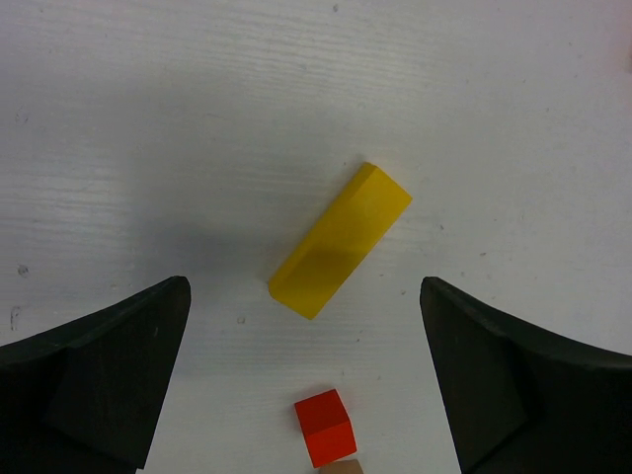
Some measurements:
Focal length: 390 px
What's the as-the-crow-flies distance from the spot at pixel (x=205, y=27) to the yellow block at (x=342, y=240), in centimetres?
I'd say 10 cm.

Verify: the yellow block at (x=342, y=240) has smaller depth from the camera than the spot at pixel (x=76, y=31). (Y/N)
N.

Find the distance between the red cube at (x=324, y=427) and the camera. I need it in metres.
The camera is 0.20 m from the red cube at (x=324, y=427).

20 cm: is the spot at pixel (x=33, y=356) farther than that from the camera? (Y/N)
N.

